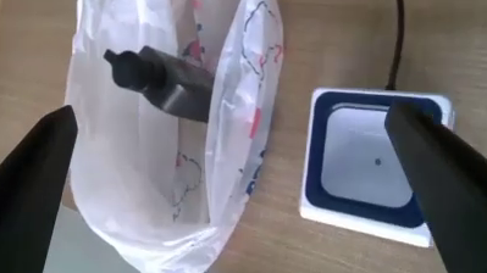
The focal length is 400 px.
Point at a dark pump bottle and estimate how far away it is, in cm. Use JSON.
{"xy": [154, 73], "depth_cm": 33.7}
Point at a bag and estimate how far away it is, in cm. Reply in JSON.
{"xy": [183, 200], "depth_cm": 41.2}
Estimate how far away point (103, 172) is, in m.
0.435
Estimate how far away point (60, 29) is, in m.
0.557
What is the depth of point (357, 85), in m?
0.342
